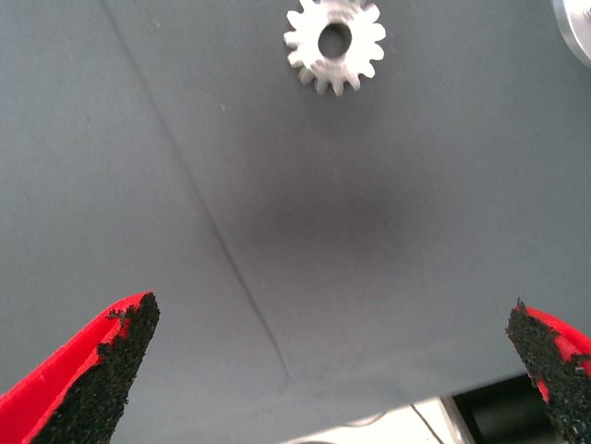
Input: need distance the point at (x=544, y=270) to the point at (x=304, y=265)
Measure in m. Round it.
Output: 0.17 meters
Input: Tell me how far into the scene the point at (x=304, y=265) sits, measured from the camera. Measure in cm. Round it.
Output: 23 centimeters
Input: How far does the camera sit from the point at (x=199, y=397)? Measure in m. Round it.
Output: 0.27 meters
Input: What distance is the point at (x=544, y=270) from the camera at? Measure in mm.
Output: 250 millimeters
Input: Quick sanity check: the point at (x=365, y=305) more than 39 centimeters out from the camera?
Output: No
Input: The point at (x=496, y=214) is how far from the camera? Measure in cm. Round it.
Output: 23 centimeters
